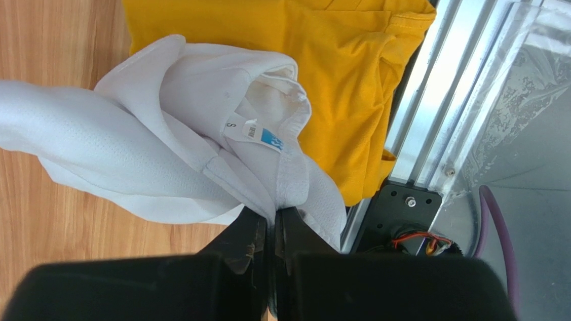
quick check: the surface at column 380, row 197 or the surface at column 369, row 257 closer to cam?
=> The surface at column 369, row 257
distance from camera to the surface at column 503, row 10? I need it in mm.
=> Approximately 288 mm
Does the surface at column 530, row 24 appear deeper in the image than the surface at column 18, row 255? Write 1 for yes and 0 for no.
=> 0
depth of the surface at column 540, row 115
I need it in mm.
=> Approximately 322 mm
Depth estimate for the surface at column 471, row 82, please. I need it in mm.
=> Approximately 310 mm
